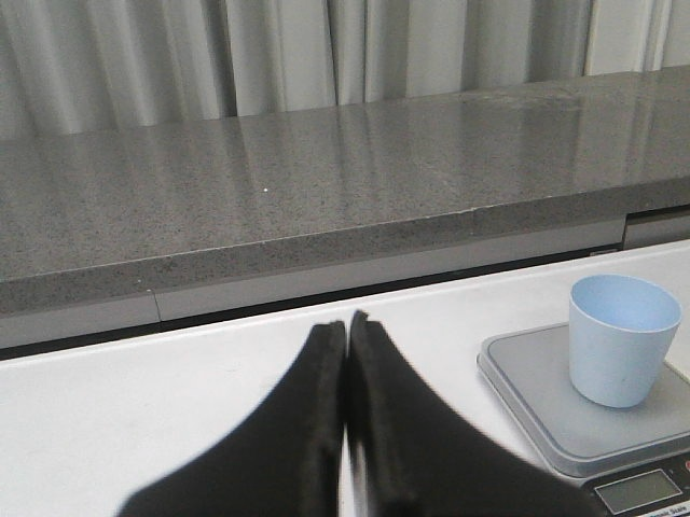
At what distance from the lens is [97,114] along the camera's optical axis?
1.07 metres

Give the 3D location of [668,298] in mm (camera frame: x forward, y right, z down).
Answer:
(390, 236, 47)

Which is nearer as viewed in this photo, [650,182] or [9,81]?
[650,182]

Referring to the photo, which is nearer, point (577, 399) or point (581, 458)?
point (581, 458)

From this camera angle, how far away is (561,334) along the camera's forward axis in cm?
49.5

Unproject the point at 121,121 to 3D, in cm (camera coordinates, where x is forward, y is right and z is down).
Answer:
(108.9, -45.9, -23.2)

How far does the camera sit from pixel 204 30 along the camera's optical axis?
1034mm

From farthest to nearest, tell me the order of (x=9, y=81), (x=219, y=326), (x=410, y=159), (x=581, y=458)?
(x=9, y=81) → (x=410, y=159) → (x=219, y=326) → (x=581, y=458)

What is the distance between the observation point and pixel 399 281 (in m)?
0.65

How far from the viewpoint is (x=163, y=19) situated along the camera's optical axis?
1.04 m

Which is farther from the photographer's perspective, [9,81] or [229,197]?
[9,81]

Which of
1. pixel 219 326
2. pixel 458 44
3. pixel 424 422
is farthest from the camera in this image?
pixel 458 44

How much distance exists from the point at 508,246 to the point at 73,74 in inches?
34.13

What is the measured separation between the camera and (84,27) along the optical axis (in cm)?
100.9

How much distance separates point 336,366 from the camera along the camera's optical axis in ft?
0.32

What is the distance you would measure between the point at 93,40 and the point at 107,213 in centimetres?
51.9

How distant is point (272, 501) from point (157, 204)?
687 millimetres

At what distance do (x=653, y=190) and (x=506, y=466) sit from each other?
70.0 cm

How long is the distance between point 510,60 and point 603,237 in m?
0.67

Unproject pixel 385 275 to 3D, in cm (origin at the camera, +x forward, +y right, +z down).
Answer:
(64.2, 4.8, 4.9)

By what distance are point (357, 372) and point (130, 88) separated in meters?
1.10

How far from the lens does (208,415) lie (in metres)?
0.48

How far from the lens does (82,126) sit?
3.482 ft
